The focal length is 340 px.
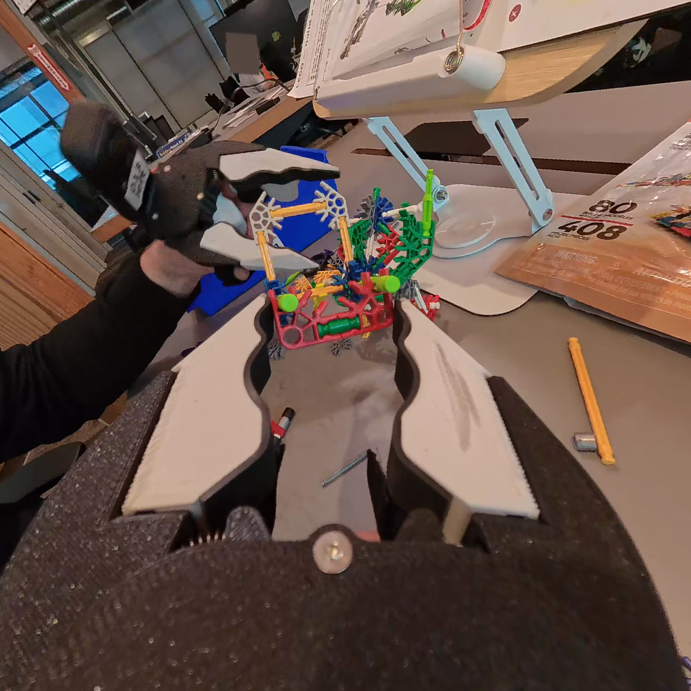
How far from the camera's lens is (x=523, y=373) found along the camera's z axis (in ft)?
0.791

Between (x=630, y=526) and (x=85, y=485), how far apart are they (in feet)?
0.724

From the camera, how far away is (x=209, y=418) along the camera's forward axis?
7.8cm

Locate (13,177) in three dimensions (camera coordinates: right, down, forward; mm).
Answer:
(-4051, -2053, 3941)

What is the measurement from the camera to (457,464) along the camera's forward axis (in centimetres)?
7.1

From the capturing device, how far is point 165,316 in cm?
39.0

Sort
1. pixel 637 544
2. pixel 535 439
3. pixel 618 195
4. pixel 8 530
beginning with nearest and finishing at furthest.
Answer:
1. pixel 535 439
2. pixel 637 544
3. pixel 618 195
4. pixel 8 530

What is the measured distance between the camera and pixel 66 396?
0.398 m

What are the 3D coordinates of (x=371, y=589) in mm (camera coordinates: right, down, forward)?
(4, 34, 49)

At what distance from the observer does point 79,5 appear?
443.5cm

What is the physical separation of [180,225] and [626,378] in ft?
1.107

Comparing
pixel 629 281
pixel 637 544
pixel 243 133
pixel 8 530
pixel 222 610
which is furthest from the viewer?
pixel 243 133

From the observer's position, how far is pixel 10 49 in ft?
12.937

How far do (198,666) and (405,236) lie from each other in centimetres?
17.6

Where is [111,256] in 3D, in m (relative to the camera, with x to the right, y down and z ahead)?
(-3.408, -1.306, 4.791)

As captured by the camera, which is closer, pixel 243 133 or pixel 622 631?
pixel 622 631

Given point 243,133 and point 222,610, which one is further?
point 243,133

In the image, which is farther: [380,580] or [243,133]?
[243,133]

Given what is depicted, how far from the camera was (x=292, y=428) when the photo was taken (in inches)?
11.77

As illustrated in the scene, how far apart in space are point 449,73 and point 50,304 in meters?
0.848

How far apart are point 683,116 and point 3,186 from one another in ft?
18.653

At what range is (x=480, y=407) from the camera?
0.084m

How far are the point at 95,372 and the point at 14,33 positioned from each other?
5187 mm
